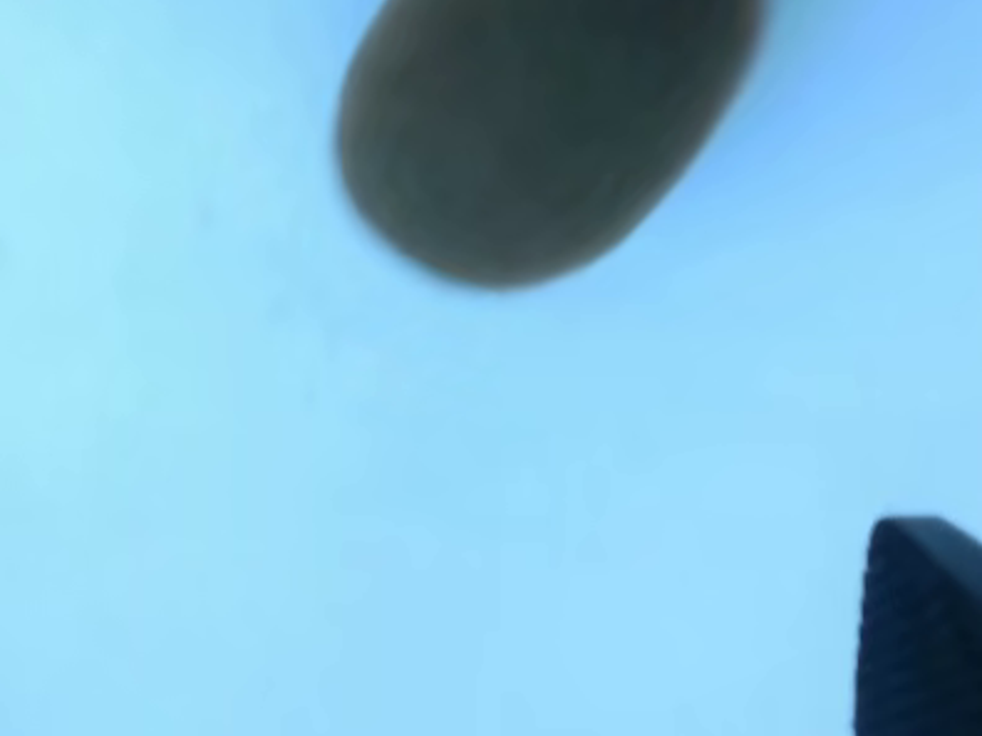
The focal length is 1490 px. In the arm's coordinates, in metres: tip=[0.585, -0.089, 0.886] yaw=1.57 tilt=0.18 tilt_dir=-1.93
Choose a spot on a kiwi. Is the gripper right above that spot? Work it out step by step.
Kiwi: pixel (556, 60)
Spot straight below the gripper: (491, 187)
Error right in the image ≈ 0.009 m
Error up in the image ≈ 0.020 m
Image right, in the arm's axes = (cos(yaw), sin(yaw)) = (cos(1.57), sin(1.57)) = (0.001, 1.000)
Image up, in the arm's axes = (-sin(yaw), cos(yaw)) = (-1.000, 0.001)
Move = error right * image right + error up * image up = 0.009 * (0.001, 1.000) + 0.020 * (-1.000, 0.001) = (-0.020, 0.009) m
Goal = tip + move = (0.585, -0.089) + (-0.020, 0.009) = (0.565, -0.080) m
Distance to move = sqrt((-0.020)^2 + 0.009^2) = 0.022 m
Lined up (within 0.02 m)? 0.022 >= 0.02, so no
